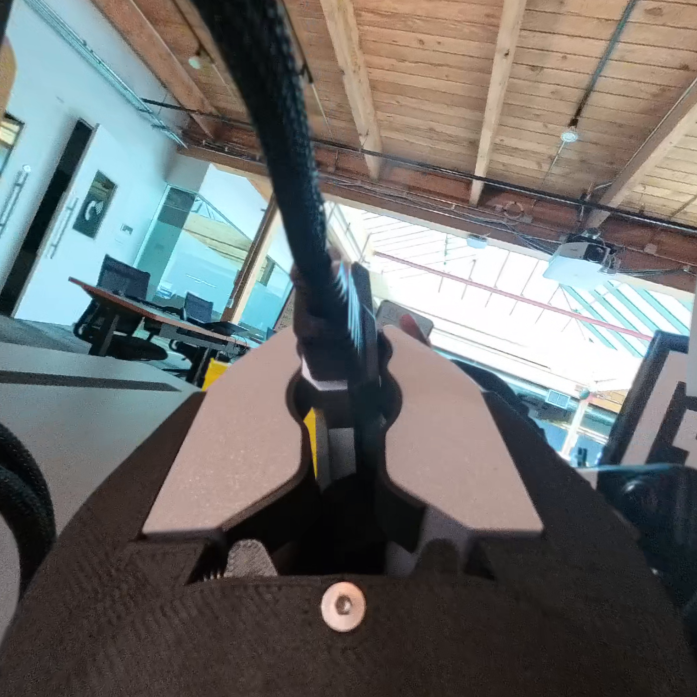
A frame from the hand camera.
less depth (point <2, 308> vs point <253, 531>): Point <253, 531>
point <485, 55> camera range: 2.83m
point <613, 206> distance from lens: 3.45m
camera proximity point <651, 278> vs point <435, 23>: Point <435, 23>
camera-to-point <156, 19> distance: 3.84m
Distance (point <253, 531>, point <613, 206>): 4.40m
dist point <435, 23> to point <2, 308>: 5.14m
